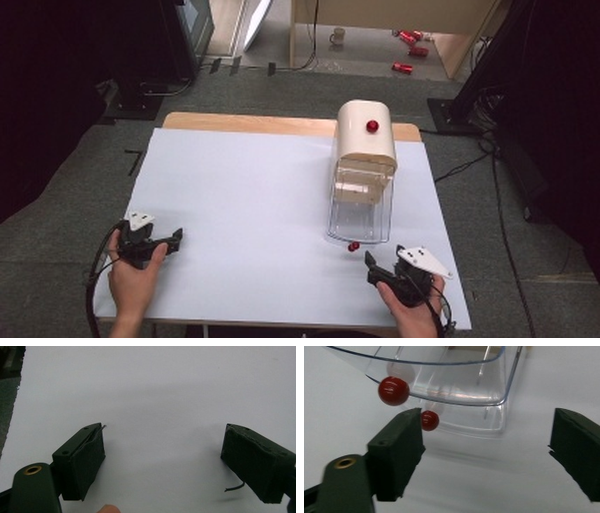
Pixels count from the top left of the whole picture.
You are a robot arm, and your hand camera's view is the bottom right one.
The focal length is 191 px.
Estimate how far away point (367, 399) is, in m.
0.224
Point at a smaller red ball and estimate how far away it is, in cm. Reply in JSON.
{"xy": [430, 420], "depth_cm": 15.3}
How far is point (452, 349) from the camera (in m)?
0.268
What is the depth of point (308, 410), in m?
0.224
